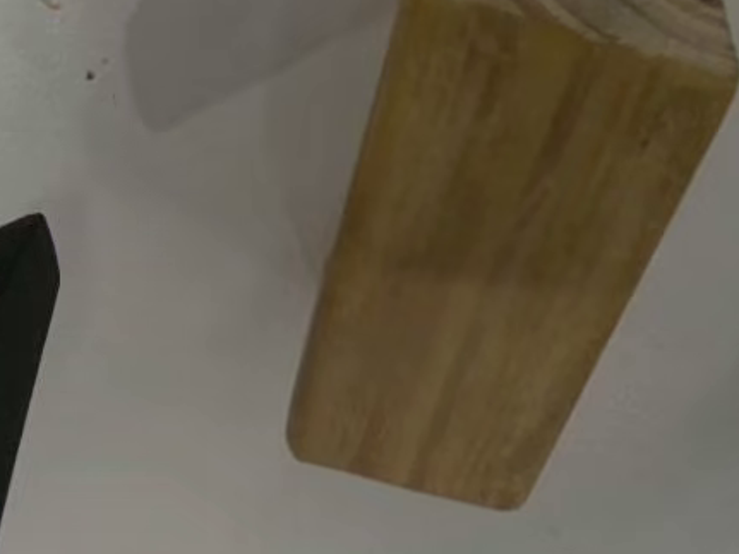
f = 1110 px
Question: Say the depth of the pale arched block seen at 518,198.
1. 0.102 metres
2. 0.182 metres
3. 0.324 metres
4. 0.057 metres
Answer: 1

Question: camera distance: the surface at 16,189 less than the surface at 626,36?
1. No
2. Yes
Answer: 1

Question: Verify: the surface at 174,417 has smaller depth from the camera than the surface at 225,48.
1. No
2. Yes
Answer: 1

Question: If you stretched a string from the pale arched block seen at 518,198 straight to the surface at 528,268, how long would it be?
Answer: 0.008 metres.

